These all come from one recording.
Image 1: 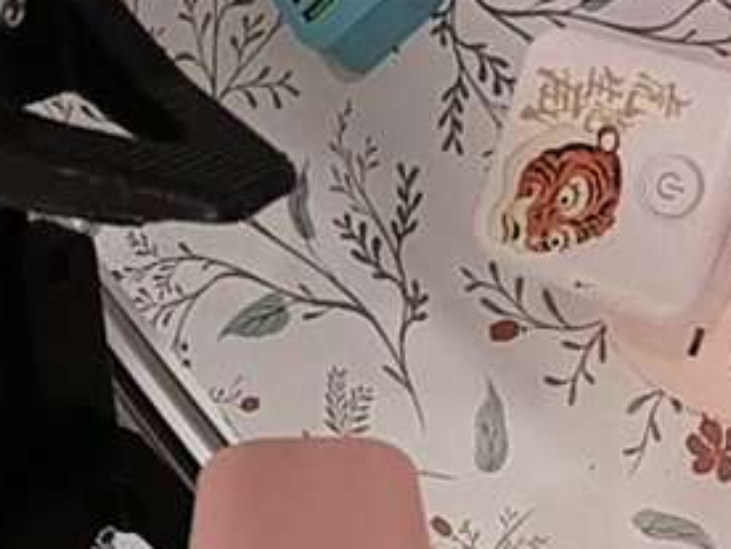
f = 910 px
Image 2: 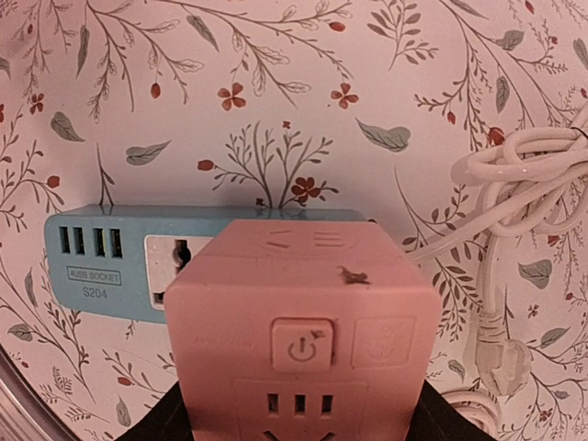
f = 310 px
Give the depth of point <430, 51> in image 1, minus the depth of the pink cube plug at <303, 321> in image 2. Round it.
25 centimeters

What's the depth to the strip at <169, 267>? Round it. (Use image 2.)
approx. 12 centimeters

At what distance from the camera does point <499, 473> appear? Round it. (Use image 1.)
approx. 29 centimeters

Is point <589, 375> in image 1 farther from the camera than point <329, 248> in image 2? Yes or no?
yes

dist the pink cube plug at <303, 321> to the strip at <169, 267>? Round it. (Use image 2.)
approx. 8 centimeters

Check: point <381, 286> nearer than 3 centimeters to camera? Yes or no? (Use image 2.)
no

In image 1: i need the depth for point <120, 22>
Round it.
approx. 14 centimeters

